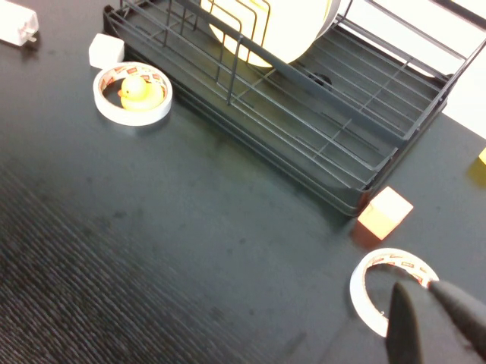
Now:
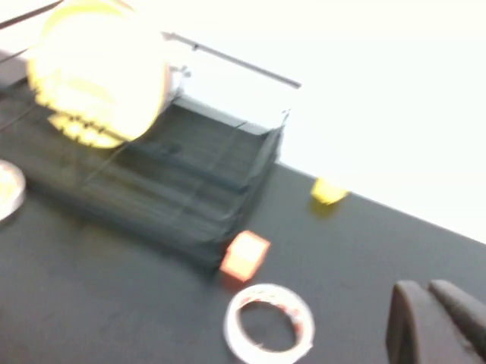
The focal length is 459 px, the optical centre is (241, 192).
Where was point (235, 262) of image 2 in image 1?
[374, 217]
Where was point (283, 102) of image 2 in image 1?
[466, 42]
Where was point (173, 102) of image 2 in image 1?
[335, 26]
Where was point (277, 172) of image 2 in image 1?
[439, 124]
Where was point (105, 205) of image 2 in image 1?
[248, 129]
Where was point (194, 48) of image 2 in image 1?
out of view
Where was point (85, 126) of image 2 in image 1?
[239, 41]
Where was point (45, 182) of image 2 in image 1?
[195, 94]
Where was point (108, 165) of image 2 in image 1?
[257, 87]
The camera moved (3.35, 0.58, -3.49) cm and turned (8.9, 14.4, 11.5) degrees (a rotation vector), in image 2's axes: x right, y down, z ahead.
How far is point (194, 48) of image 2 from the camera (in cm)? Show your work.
Match in image 1: out of view, so can't triangulate
Estimated depth ≈ 76.0 cm
